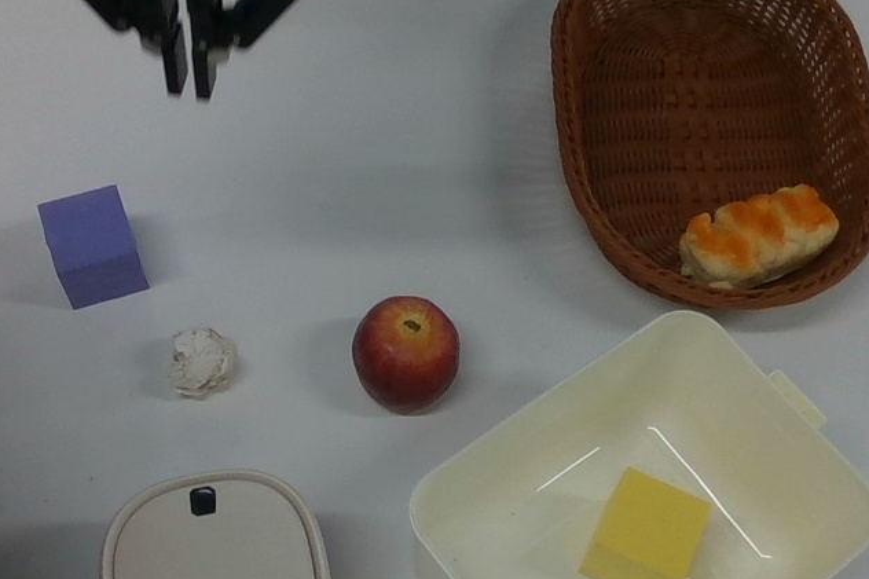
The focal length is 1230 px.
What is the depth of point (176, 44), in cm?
64.4
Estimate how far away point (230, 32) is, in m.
0.61
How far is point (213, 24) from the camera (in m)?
0.61
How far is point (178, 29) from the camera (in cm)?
64.3
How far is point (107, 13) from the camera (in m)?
0.61
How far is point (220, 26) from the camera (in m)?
0.62
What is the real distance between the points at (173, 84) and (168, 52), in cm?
2.4
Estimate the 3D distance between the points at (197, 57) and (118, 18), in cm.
4.3
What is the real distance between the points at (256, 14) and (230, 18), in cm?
2.3
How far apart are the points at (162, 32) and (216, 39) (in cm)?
2.8
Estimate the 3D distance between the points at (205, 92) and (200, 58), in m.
0.02
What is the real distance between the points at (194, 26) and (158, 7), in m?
0.02
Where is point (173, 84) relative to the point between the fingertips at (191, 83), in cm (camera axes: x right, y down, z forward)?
-0.8, 0.3, -1.0
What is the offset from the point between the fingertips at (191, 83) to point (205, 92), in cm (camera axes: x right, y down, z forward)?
0.9, 0.8, -1.1
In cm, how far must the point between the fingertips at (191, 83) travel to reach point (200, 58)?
3.3
